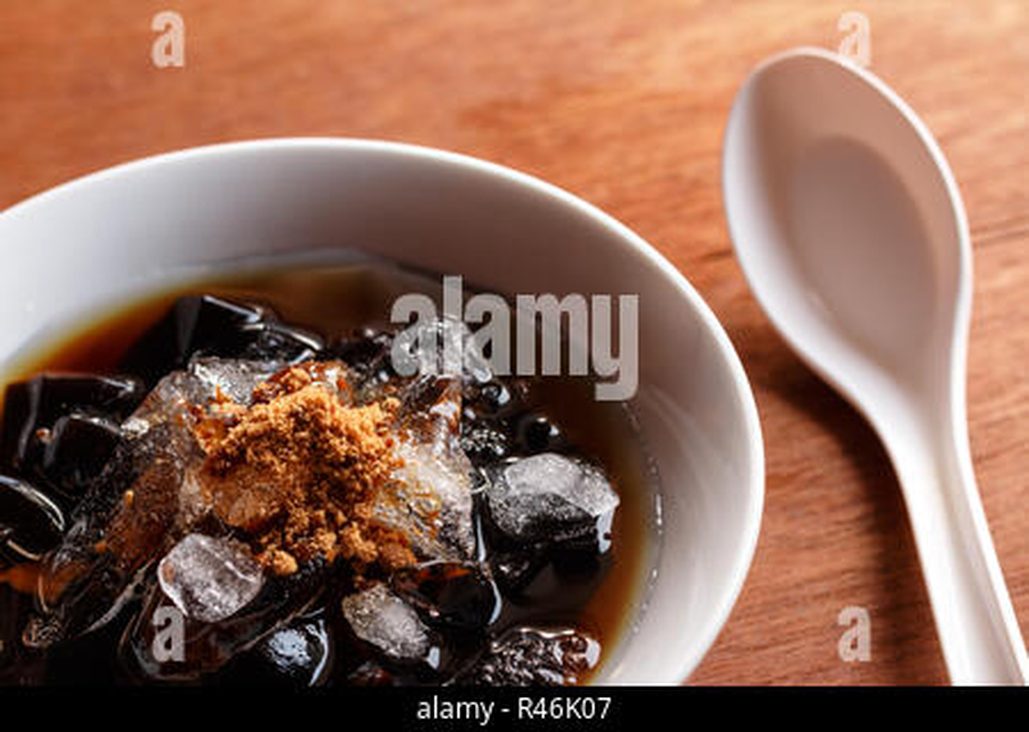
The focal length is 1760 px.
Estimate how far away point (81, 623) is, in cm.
25.4
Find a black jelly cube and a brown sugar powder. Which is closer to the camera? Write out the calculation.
Black jelly cube: pixel (190, 335), depth ~ 28.2 cm
Brown sugar powder: pixel (302, 472), depth ~ 25.3 cm
Depths: 25.3 < 28.2
Closer: brown sugar powder
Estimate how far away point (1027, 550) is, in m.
0.290
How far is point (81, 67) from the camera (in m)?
0.349
